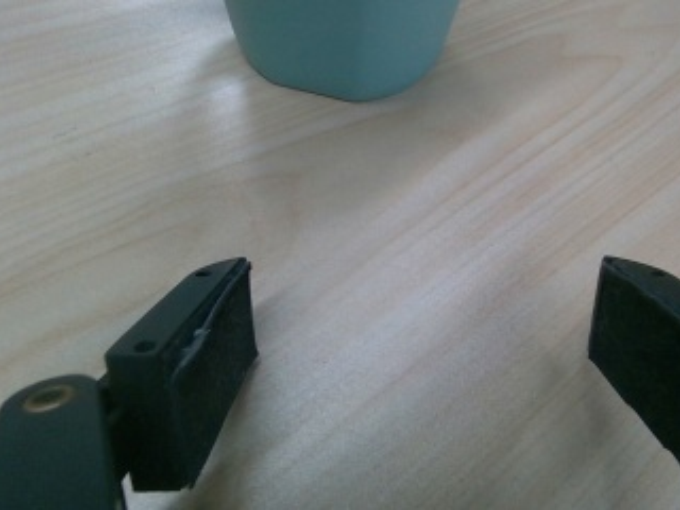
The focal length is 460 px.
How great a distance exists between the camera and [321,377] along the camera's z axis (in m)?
0.104

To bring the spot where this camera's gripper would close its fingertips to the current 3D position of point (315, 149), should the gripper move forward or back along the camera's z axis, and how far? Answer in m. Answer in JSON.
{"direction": "forward", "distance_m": 0.025}

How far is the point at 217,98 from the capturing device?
0.146 m

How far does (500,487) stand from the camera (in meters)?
0.093

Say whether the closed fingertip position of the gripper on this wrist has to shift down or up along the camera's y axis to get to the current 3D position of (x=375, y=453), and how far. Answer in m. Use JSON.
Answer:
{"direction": "down", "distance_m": 0.034}

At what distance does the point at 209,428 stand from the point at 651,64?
194mm

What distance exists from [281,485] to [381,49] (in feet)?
0.371

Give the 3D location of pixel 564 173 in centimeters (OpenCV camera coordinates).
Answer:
(6.9, -2.5, 13.7)

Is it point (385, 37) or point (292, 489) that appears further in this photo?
point (385, 37)

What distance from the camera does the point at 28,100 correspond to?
142 mm

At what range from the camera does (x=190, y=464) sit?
6.7 cm

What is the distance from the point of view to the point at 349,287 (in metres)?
0.115

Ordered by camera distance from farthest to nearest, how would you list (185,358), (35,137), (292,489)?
(35,137) > (292,489) > (185,358)

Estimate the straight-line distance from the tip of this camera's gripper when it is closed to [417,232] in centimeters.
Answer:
1.8

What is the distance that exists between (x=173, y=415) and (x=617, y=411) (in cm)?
9.5

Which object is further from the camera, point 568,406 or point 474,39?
point 474,39

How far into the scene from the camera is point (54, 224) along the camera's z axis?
4.77 inches

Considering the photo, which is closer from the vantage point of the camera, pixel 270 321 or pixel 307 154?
pixel 270 321

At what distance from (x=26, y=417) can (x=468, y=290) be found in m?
0.091

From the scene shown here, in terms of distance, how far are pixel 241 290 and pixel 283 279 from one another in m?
0.029

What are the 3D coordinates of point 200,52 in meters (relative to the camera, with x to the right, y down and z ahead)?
(-0.046, -0.067, 0.156)

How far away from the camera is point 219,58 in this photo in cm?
15.5

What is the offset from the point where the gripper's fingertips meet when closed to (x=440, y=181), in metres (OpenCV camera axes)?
(0.011, -0.029, 0.020)

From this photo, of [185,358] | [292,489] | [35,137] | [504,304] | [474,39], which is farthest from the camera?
[474,39]

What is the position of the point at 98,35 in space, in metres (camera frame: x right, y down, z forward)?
(-0.079, -0.073, 0.158)

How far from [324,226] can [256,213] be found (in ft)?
0.060

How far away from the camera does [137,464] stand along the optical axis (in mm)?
65
